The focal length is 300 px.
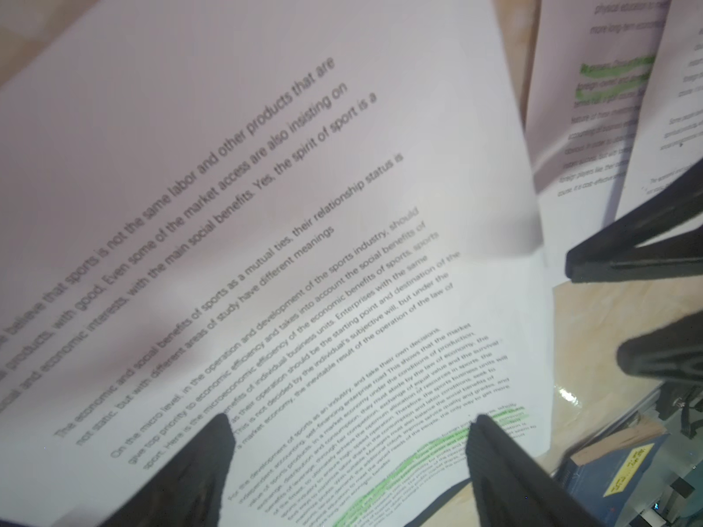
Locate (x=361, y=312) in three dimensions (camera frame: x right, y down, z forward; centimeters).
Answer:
(0.4, 2.0, 12.8)

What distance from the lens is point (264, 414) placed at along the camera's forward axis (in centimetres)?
12.9

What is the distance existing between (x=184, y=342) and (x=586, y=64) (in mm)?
192

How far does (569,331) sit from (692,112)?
0.137 meters

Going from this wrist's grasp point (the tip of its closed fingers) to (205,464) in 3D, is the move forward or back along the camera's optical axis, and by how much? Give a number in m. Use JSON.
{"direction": "back", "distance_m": 0.017}

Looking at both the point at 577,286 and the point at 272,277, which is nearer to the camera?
the point at 272,277

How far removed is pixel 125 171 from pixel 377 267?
3.41 inches

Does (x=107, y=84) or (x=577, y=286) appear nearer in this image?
(x=107, y=84)

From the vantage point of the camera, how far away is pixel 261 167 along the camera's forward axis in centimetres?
9.1

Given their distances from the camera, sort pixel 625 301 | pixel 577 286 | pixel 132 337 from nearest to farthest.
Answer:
pixel 132 337 < pixel 577 286 < pixel 625 301

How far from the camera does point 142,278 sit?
0.297ft

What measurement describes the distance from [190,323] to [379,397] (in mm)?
99

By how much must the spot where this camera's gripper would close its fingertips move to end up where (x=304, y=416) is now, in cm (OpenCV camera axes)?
(-2.1, 1.6, 4.5)

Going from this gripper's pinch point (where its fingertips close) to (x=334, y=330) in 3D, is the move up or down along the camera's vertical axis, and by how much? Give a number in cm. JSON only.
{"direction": "up", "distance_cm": 2.4}

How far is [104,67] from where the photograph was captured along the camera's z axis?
71 millimetres

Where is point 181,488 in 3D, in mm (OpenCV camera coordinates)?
(-39, 48, 67)

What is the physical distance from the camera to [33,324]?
0.084m

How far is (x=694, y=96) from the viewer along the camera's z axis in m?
0.162

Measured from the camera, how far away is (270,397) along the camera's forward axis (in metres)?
0.127

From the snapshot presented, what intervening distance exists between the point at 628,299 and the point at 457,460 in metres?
0.176

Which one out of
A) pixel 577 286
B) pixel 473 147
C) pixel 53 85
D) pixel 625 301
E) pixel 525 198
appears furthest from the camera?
pixel 625 301

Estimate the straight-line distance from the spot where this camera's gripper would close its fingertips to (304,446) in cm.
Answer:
6.7

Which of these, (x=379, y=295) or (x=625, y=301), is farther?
(x=625, y=301)

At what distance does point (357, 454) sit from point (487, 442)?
0.350 feet

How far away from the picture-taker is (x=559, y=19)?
113 mm

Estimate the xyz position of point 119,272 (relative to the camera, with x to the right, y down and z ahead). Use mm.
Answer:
(-69, 3, 87)

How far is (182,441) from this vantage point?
0.118m
